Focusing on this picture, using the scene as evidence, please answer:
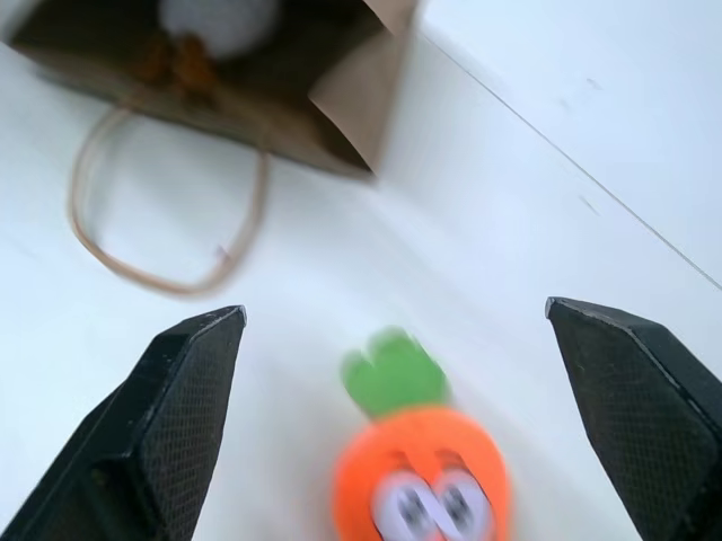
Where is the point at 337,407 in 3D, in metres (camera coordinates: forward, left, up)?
(0.180, 0.007, -0.056)

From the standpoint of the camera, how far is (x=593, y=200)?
0.918 feet

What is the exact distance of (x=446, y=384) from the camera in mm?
193

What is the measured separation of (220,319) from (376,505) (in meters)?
0.097

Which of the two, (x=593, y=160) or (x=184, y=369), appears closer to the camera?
(x=184, y=369)

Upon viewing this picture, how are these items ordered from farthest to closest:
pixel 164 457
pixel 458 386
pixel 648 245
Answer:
1. pixel 648 245
2. pixel 458 386
3. pixel 164 457

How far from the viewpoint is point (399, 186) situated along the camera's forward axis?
9.97 inches

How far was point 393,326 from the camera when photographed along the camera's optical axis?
210 mm

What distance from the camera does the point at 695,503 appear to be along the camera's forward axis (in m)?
0.061

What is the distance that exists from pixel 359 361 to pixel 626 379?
13.2cm

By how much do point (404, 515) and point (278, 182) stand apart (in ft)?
0.550

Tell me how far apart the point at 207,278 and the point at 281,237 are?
4.2 cm

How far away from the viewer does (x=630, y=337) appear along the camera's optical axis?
0.239 feet

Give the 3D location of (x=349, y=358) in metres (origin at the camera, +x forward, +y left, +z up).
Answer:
(0.197, 0.003, -0.039)

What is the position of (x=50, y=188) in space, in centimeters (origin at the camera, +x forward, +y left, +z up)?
(21.3, 14.8, 3.9)

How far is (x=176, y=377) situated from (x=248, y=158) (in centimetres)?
19.0

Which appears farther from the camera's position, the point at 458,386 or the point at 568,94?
the point at 568,94

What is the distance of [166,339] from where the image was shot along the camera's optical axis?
0.249ft

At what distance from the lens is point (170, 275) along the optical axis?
207mm

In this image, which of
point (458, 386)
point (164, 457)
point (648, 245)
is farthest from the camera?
point (648, 245)

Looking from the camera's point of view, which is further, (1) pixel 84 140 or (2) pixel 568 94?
(2) pixel 568 94

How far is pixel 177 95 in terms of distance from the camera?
241 millimetres
